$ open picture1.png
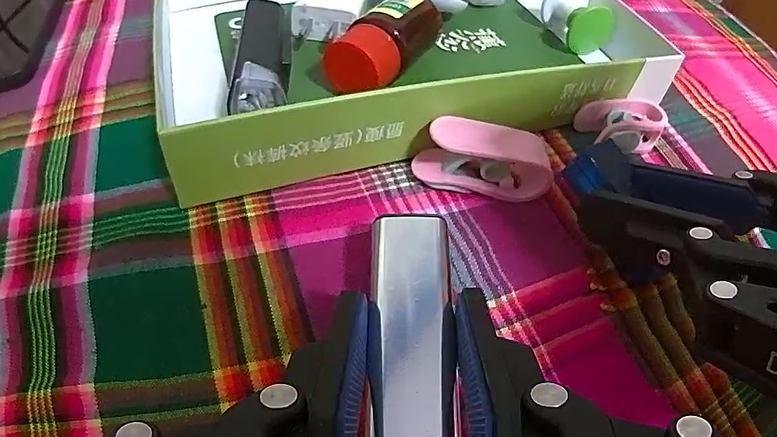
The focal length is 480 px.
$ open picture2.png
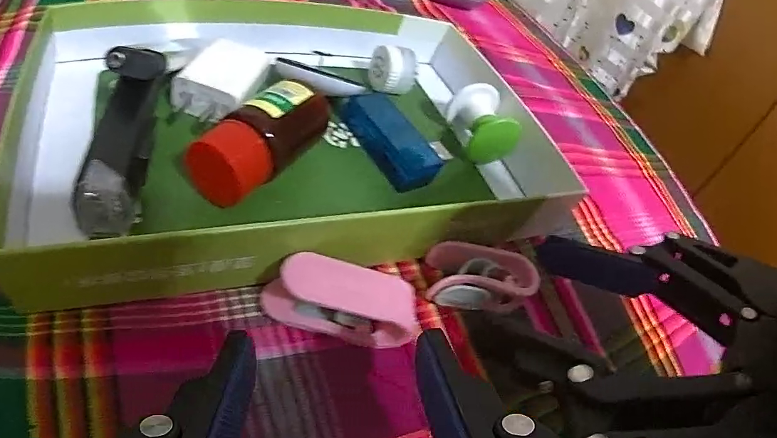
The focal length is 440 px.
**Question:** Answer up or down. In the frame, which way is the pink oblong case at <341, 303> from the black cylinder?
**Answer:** down

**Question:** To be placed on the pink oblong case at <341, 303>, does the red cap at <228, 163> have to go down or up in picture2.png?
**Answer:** down

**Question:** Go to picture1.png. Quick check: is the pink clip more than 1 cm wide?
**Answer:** yes

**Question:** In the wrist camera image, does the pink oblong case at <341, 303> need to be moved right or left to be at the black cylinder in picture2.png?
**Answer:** left

